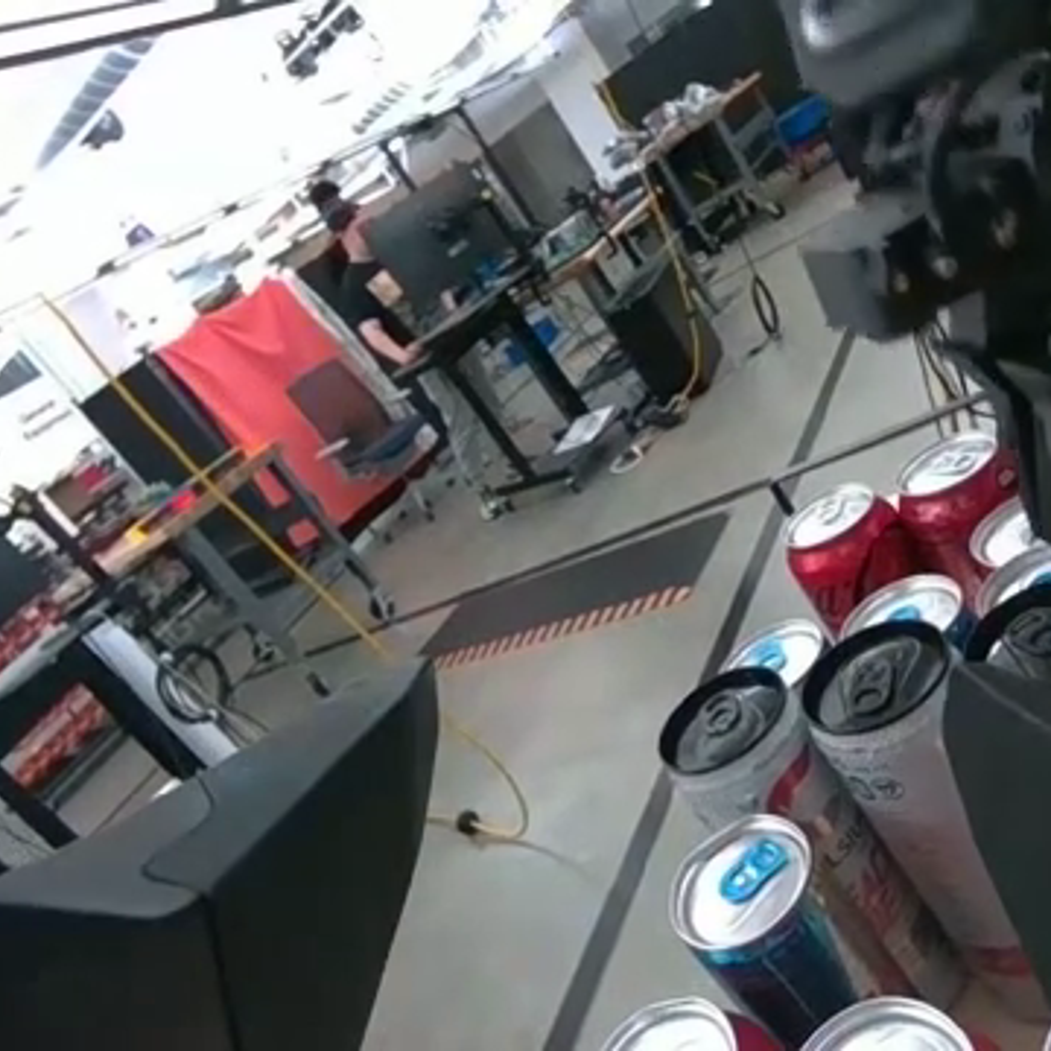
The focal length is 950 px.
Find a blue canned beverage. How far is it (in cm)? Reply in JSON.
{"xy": [751, 921], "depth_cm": 29.2}
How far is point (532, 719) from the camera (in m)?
2.838
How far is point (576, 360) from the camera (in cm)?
510.4
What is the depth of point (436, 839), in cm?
260.9
